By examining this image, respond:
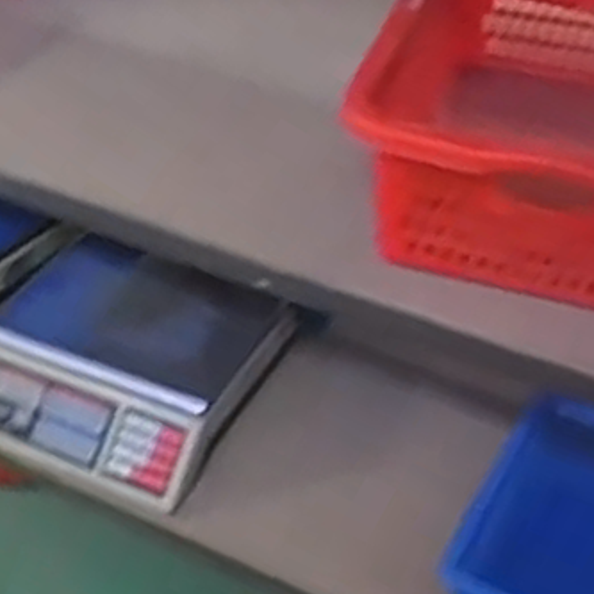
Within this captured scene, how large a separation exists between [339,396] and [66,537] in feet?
1.294

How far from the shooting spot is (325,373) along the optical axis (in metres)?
1.239

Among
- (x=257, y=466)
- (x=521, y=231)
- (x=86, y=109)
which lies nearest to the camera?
(x=521, y=231)

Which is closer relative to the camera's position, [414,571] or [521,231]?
[521,231]

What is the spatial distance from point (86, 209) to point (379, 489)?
40.0 cm

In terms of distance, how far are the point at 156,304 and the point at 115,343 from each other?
62 mm

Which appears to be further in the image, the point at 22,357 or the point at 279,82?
the point at 22,357

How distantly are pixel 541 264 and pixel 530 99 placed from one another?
278 mm

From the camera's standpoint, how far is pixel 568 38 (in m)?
1.124

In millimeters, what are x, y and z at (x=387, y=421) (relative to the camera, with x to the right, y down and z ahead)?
(91, 125, 1204)

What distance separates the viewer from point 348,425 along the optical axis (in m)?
1.200

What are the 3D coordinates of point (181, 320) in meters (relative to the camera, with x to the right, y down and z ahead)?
(-0.123, 0.024, 1.256)

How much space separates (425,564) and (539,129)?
0.415 meters

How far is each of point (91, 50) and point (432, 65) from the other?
333mm

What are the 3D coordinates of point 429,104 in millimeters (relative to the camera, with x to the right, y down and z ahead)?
(121, -177, 1086)

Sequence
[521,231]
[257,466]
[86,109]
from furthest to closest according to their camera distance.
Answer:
[257,466], [86,109], [521,231]

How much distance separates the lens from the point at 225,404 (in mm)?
1202

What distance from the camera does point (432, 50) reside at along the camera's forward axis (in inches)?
44.49

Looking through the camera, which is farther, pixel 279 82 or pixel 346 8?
pixel 346 8

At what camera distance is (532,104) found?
1093 millimetres

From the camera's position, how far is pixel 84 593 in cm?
136.2

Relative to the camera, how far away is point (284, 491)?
1177 mm

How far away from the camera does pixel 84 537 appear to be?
1386 mm
